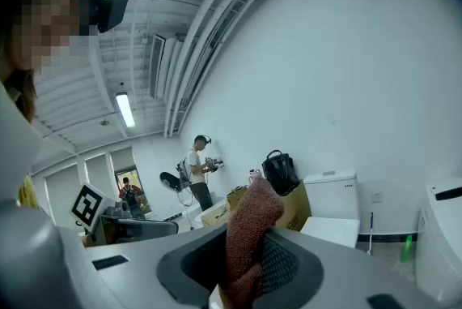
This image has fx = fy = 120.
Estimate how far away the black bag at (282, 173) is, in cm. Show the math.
Physical span ≈ 35.0 cm
Endpoints: (268, 154), (293, 188)
Apparent span = sqrt((293 - 268)^2 + (188 - 154)^2) = 42 px
Depth = focal length * physical span / apparent span = 120 * 35.0 / 42 = 100.0 cm
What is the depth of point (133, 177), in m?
2.897
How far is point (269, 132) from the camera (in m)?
1.208
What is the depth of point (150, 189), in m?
3.055
